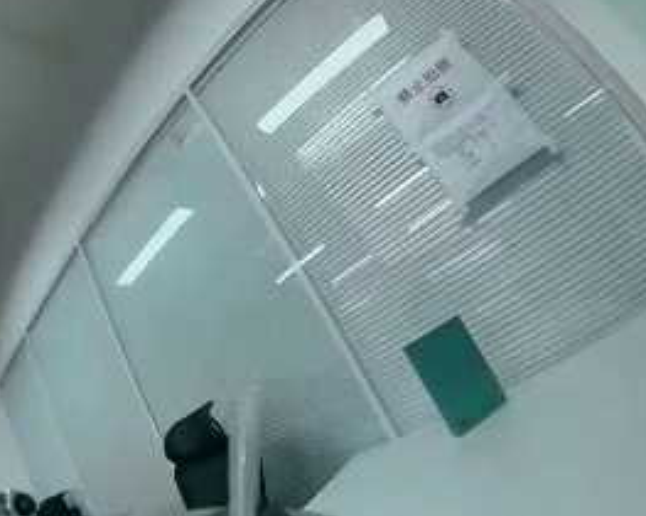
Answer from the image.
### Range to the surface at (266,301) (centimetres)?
138.7 centimetres

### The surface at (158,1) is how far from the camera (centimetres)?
175.4 centimetres

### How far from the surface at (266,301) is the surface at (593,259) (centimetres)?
107.1 centimetres

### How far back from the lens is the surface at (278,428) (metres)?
1.333 metres

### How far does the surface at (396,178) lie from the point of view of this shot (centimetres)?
121.2 centimetres

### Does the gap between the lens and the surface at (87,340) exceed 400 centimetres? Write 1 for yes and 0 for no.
0

